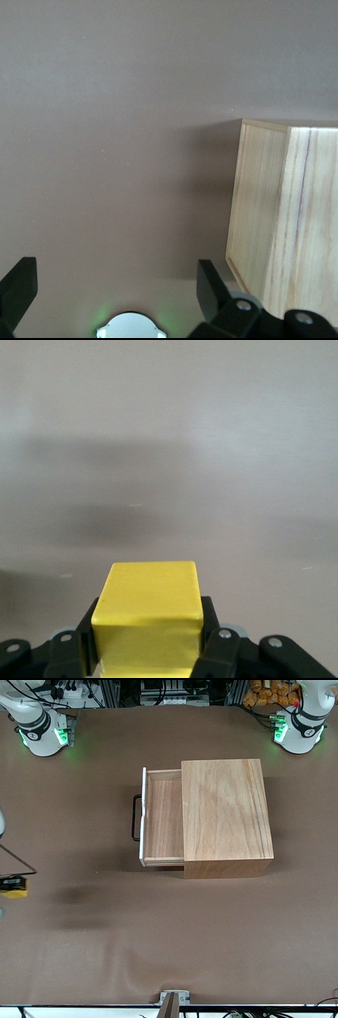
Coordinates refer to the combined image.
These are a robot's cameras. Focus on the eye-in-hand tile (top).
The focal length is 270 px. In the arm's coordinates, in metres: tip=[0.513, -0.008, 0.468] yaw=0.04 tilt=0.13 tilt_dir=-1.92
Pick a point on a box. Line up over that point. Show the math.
Box: pixel (291, 233)
Where the gripper would land: (139, 157)
Offset right in the image ≈ 0.246 m
Offset up in the image ≈ -0.095 m
Image right, in the arm's axes = (cos(yaw), sin(yaw)) = (cos(0.04), sin(0.04)) = (0.999, 0.040)
Image up, in the arm's axes = (-sin(yaw), cos(yaw)) = (-0.040, 0.999)
Move = offset right × image right + offset up × image up = 0.246 × (0.999, 0.040) + (-0.095) × (-0.040, 0.999) = (0.250, -0.085) m
New position = tip + move = (0.513, -0.008) + (0.250, -0.085) = (0.763, -0.093) m
Distance to move = √(0.250² + (-0.085)²) = 0.264 m
Already lined up (within 0.02 m)? 0.264 ≥ 0.02, so no
